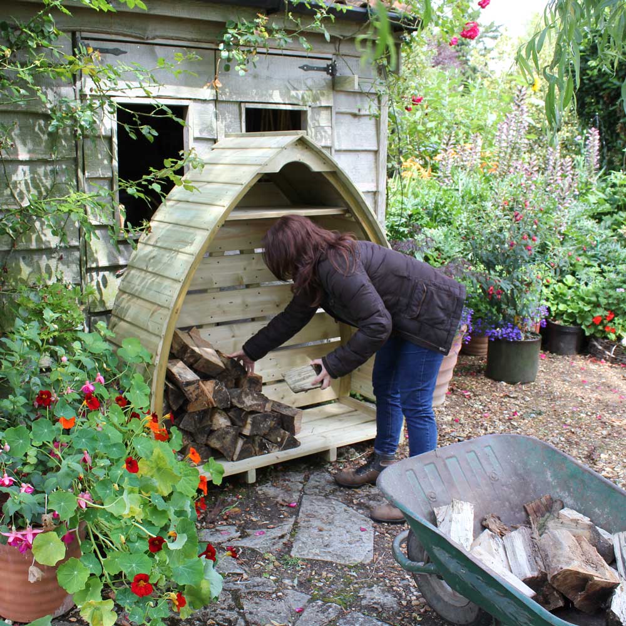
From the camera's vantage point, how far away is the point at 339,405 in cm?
481

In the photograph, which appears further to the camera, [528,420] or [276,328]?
[528,420]

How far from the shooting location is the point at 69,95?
387cm

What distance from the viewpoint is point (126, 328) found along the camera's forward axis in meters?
3.52

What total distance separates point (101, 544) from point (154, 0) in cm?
304

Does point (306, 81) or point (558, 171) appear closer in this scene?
point (306, 81)

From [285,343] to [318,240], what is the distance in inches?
62.2

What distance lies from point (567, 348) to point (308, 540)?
4.37 metres

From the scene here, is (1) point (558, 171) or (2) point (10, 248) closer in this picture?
(2) point (10, 248)

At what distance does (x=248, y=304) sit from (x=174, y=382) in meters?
0.93

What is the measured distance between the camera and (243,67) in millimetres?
4246

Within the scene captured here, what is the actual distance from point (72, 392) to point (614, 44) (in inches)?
96.6

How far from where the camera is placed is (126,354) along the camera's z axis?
3086 millimetres

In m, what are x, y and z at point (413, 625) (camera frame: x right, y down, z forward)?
(0.41, 1.26, 2.78)

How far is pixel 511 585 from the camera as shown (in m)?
1.95

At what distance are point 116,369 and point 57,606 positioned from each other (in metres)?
1.09

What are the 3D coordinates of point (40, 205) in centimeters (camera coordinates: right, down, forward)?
(-140, -55, 353)

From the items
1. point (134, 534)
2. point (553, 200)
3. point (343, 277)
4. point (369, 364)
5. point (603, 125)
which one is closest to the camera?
point (134, 534)

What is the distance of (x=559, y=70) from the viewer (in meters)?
2.19

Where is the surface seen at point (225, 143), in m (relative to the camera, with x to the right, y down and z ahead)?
(-0.51, -0.98, 3.97)

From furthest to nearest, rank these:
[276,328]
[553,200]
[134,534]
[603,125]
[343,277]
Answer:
[603,125]
[553,200]
[276,328]
[343,277]
[134,534]

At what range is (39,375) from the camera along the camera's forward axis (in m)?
3.10

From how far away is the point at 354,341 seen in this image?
3221 millimetres
